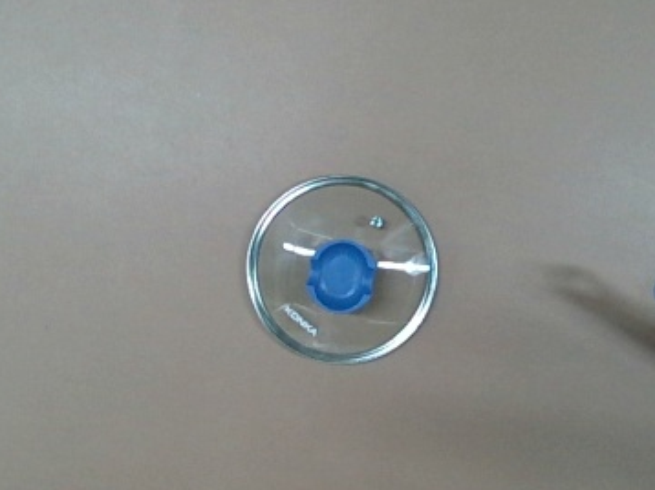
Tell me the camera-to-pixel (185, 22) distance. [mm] 641
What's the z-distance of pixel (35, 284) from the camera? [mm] 653
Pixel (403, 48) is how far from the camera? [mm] 642
